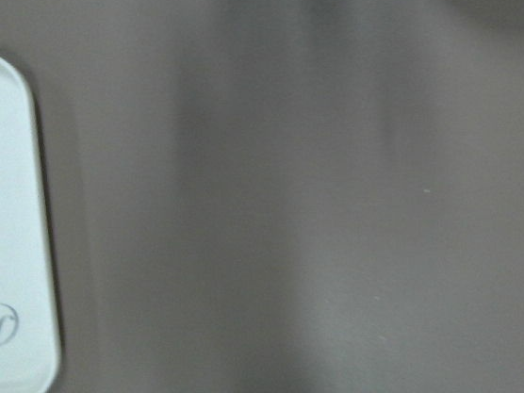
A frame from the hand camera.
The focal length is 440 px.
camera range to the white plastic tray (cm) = 27.8
